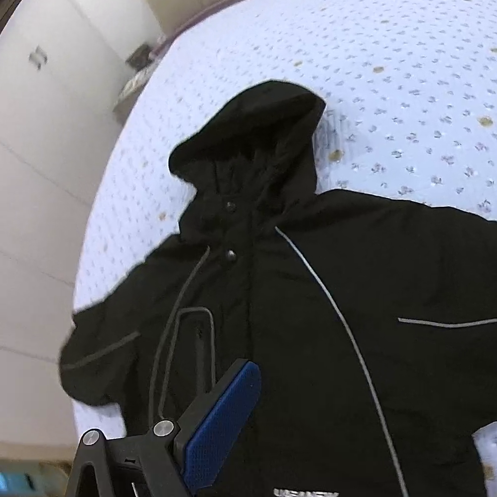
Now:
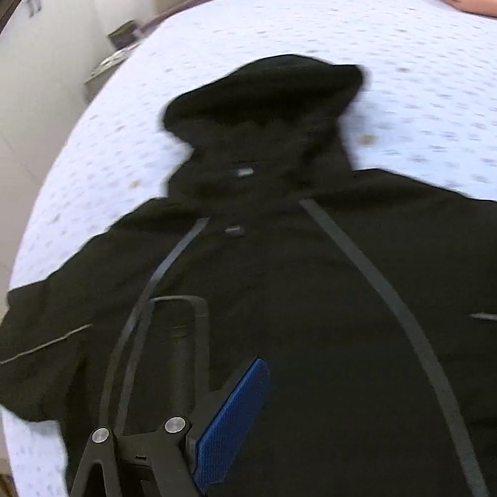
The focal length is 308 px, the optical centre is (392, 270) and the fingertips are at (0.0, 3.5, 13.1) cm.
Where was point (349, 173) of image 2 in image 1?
[312, 196]
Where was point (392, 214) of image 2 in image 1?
[342, 231]
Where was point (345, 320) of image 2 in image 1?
[302, 324]
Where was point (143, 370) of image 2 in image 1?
[178, 365]
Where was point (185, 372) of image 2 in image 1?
[203, 364]
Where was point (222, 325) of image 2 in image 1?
[225, 330]
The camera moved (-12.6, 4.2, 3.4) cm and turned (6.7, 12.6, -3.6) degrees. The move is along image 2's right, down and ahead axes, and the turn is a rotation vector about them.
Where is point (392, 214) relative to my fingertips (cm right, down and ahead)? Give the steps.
In image 1: (342, 231)
Lens distortion: small
Corrected for the turn = (342, 231) rotated by (-6.7, -12.6, 3.6) degrees = (271, 261)
Shift in x = 271 - 392 = -121 px
Pixels from centre = 271 - 392 = -121 px
Depth = (focal length · move right - pixels from centre · move ahead) / shift = (308 · (-12.6) - (-121) · 3.4) / (-121) = (-3880.8 - (-411.4)) / (-121) = -3469.4 / (-121) = 28.7 cm
Right of the camera = (x - centre x) · depth / focal length = (392 - 392) · 28.7 / 308 = 0.0 cm
Down from the camera = (y - centre y) · depth / focal length = (214 - 270) · 28.7 / 308 = -5.2 cm
From the fingertips = (right, down, depth) - fingertips = (0.0, -5.2, 28.7) - (0.0, 3.5, 13.1) = (0.0, -8.7, 15.6) cm
If I closed now, would that point be between the fingertips? no
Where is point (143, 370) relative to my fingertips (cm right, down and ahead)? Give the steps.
In image 1: (178, 365)
Lens distortion: too large to triangulate
Depth by eye ≈ 19.4 cm
Right of the camera ≈ -22.1 cm
Down from the camera ≈ 8.9 cm
From the fingertips = (right, down, depth) - fingertips = (-22.1, 8.9, 19.4) - (0.0, 3.5, 13.1) = (-22.1, 5.4, 6.3) cm
If I closed now, would that point be between the fingertips? no
